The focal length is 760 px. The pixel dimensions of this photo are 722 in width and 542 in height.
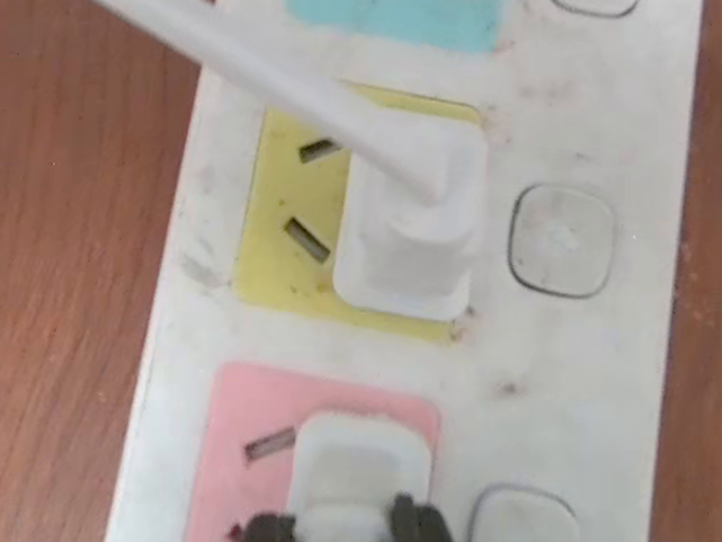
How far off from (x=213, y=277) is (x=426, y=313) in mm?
30

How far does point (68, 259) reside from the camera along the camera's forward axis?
145 mm

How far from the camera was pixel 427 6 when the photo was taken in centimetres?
10.6

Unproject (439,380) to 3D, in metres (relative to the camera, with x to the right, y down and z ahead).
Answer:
(0.011, 0.013, 0.106)

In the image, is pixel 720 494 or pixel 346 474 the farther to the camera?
pixel 720 494

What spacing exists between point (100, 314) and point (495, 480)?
0.079m

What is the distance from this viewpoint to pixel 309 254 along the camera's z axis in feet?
0.348

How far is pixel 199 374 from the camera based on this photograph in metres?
0.107

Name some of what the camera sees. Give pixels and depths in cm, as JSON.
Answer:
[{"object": "white moulded plug", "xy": [359, 456], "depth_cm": 10.2}, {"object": "long white plastic power strip", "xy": [602, 96], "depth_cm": 10.6}]

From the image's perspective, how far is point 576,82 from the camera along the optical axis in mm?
106

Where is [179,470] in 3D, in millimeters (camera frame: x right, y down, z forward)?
(-24, 24, 108)

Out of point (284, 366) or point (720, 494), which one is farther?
point (720, 494)

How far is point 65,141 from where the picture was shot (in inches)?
5.69

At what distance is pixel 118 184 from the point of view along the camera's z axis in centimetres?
14.5

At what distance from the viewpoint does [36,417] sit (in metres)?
0.145

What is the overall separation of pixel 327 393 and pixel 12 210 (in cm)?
7.7

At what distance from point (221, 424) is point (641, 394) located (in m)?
0.057
